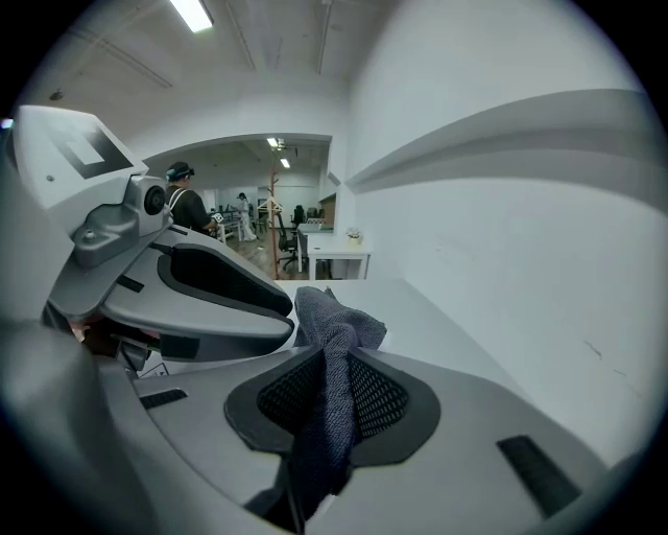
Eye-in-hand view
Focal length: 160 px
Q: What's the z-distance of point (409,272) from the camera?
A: 88.9 centimeters
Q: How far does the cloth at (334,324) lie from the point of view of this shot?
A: 11.4 centimeters
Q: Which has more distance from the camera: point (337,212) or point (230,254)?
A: point (337,212)
